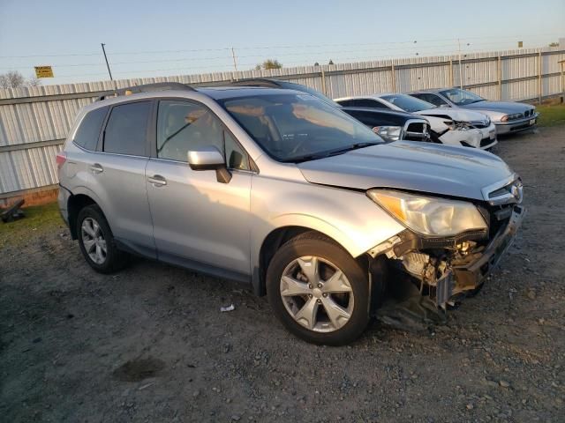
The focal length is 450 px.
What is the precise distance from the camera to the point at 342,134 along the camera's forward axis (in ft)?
13.0

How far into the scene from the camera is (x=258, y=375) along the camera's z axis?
2.92 metres

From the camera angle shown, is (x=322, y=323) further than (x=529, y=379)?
Yes

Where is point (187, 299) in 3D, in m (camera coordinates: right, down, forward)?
(-0.88, 0.82, 4.16)

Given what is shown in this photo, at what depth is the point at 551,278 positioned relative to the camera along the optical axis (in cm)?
374

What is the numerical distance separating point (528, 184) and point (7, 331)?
22.9 ft

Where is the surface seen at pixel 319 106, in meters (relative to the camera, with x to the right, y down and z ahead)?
(0.35, -1.01, 4.30)

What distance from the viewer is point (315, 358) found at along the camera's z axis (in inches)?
119

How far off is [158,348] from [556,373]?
2642mm

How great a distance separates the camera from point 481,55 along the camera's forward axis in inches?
819

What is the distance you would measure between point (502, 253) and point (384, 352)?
1.04 m

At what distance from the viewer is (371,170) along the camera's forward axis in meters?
2.98

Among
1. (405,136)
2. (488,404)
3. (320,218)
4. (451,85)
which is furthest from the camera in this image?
(451,85)

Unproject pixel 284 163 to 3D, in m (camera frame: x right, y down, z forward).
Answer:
(0.02, -0.34, 3.20)

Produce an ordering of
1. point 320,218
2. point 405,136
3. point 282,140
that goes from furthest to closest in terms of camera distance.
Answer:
point 405,136 > point 282,140 > point 320,218

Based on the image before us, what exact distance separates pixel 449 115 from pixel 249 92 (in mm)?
7684

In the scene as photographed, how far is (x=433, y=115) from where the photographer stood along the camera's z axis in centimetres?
1027

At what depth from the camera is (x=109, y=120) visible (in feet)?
15.0

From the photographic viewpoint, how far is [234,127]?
3424 millimetres

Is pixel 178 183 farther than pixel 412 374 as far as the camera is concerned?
Yes

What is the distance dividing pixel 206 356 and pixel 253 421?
2.65ft

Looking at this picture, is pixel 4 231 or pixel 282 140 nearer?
pixel 282 140

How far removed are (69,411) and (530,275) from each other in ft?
12.0
